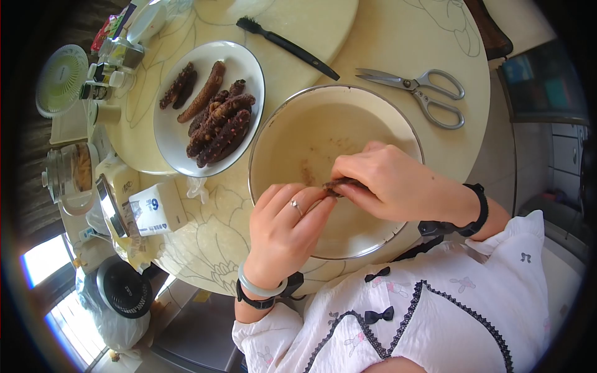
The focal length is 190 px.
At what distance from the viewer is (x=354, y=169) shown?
176 millimetres

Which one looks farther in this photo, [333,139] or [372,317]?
[333,139]

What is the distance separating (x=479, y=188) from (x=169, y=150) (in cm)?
43.1

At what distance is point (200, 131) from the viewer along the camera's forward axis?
197 mm

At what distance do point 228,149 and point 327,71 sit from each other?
161 millimetres

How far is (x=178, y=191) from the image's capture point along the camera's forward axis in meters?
0.31

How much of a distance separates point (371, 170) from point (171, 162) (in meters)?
0.26

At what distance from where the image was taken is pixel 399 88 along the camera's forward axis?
24.4 cm

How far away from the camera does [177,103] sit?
222 mm

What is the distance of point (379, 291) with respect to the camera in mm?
208

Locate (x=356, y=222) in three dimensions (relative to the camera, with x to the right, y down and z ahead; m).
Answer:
(0.074, 0.056, 0.267)

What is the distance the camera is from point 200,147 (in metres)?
0.20

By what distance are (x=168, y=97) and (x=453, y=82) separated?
1.518 ft

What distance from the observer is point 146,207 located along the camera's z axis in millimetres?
267

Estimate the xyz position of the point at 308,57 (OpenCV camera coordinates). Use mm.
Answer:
(3, -164, 210)

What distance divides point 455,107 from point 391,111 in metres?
0.18

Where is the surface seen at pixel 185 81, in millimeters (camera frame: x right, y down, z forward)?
(-173, -148, 205)

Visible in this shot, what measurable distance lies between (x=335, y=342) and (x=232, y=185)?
0.28m

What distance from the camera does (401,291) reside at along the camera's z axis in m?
0.19
